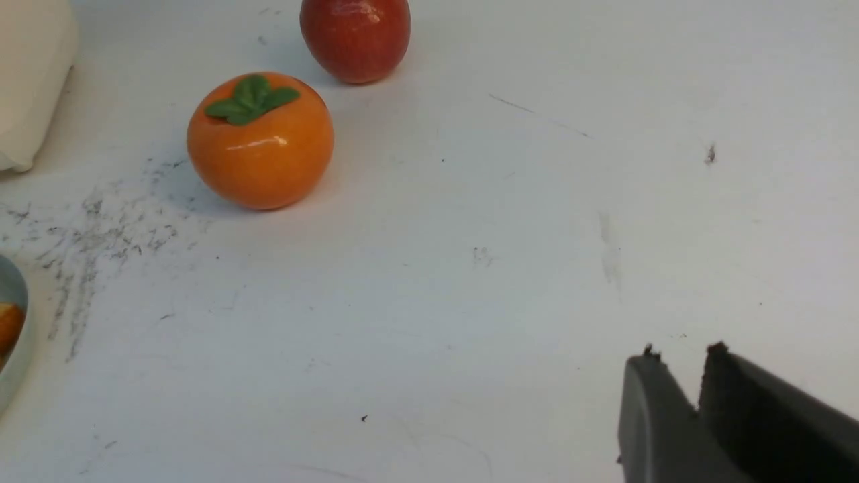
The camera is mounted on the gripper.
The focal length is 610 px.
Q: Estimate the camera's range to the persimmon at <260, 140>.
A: 329 mm
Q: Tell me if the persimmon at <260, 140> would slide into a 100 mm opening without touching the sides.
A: Yes
